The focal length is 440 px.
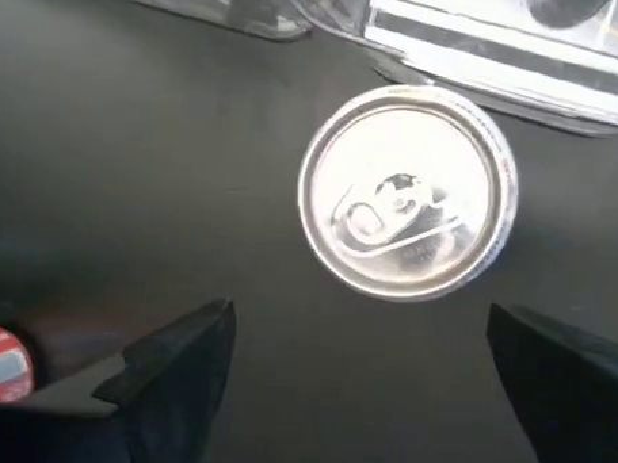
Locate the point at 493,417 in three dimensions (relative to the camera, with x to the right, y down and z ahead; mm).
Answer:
(103, 104, 239)

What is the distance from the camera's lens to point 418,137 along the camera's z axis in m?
0.121

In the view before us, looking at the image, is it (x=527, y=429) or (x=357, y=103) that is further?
(x=357, y=103)

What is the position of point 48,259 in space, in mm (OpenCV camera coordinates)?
(-180, 19, 307)

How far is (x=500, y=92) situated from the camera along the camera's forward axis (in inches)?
8.59

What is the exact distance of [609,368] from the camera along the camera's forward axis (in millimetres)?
67

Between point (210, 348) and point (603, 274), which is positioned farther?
point (603, 274)

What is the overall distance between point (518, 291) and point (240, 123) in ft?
0.590

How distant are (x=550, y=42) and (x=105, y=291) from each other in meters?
0.300

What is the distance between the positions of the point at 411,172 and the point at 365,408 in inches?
7.23

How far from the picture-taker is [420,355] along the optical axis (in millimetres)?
246

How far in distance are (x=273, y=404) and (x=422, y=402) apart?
0.301 feet

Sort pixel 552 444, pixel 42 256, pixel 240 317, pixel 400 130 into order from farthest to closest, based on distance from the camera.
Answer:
pixel 42 256 > pixel 240 317 > pixel 400 130 > pixel 552 444

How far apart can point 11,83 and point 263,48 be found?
0.180 metres

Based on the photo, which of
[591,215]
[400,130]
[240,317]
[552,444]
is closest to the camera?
[552,444]

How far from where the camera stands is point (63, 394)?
6.0 centimetres

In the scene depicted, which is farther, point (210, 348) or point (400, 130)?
point (400, 130)

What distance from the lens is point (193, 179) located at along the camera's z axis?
0.886 ft

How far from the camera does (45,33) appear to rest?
286mm

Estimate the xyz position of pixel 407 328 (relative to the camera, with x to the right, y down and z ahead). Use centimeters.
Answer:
(5.6, 5.5, 24.6)

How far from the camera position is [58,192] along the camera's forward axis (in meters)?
0.298

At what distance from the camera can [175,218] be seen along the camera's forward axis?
0.277 metres

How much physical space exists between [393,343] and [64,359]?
23.3cm
